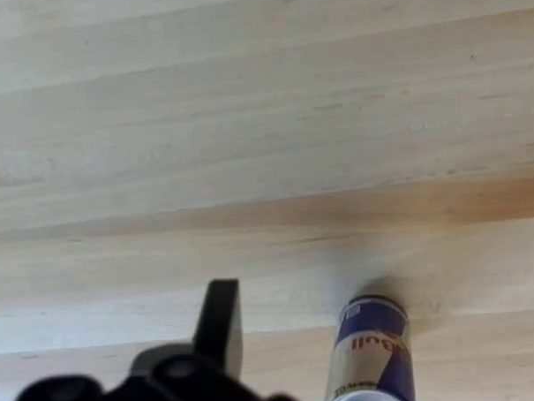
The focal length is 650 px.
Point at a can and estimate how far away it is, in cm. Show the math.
Pixel: (372, 357)
Endpoints: (328, 376), (413, 368)
Apparent size = √((413 - 328)² + (376 - 368)²) = 85 px
Physical size ≈ 5.3 cm
Distance = focal length · physical size / apparent size = 650 · 5.3 / 85 = 40.5 cm
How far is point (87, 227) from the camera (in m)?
0.488
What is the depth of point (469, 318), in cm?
46.6
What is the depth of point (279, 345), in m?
0.494
